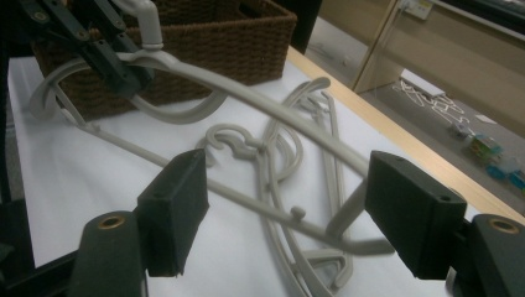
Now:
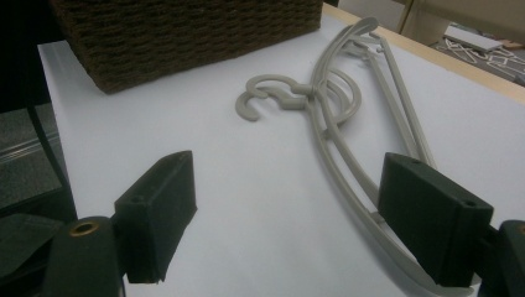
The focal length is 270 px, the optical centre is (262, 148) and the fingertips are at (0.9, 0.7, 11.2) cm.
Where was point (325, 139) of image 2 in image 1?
[266, 191]
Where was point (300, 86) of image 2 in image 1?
[253, 139]
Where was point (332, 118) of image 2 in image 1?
[274, 175]
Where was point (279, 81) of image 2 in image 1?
[236, 131]
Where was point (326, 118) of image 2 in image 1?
[270, 173]
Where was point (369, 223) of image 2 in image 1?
[289, 273]
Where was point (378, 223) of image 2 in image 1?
[295, 273]
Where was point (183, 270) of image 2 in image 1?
out of view
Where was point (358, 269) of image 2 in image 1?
out of view
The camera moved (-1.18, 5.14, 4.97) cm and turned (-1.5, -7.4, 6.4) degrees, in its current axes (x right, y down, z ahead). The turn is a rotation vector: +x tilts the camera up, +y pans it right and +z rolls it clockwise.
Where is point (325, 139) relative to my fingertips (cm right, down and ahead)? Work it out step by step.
In image 1: (266, 191)
Lens distortion: small
Corrected for the turn = (266, 191) rotated by (1.5, 7.4, -6.4) degrees = (305, 182)
Parallax in y = 182 − 139 = 43 px
Pixels from centre = 182 − 148 = 34 px
Depth = (focal length × move down − pixels from centre × move ahead) / parallax = (270 × 5.14 − 34 × 4.97) / 43 = (1387.8 − 168.98) / 43 = 1218.82 / 43 = 28.3 cm
Right of the camera = (x − centre x) × depth / focal length = (325 − 262) × 28.3 / 270 = 6.6 cm
Down from the camera = (y − centre y) × depth / focal length = (139 − 148) × 28.3 / 270 = -0.9 cm
From the fingertips = (right, down, depth) − fingertips = (6.6, -0.9, 28.3) − (0.9, 0.7, 11.2) = (5.7, -1.6, 17.1) cm
Between the fingers? no
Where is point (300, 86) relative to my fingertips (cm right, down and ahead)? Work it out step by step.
In image 1: (253, 139)
Lens distortion: small
Corrected for the turn = (253, 139) rotated by (1.5, 7.4, -6.4) degrees = (287, 131)
Parallax in y = 131 − 86 = 45 px
Pixels from centre = 131 − 148 = -17 px
Depth = (focal length × move down − pixels from centre × move ahead) / parallax = (270 × 5.14 − (-17) × 4.97) / 45 = (1387.8 − (-84.49)) / 45 = 1472.29 / 45 = 32.7 cm
Right of the camera = (x − centre x) × depth / focal length = (300 − 262) × 32.7 / 270 = 4.6 cm
Down from the camera = (y − centre y) × depth / focal length = (86 − 148) × 32.7 / 270 = -7.5 cm
From the fingertips = (right, down, depth) − fingertips = (4.6, -7.5, 32.7) − (0.9, 0.7, 11.2) = (3.7, -8.2, 21.5) cm
Between the fingers? no
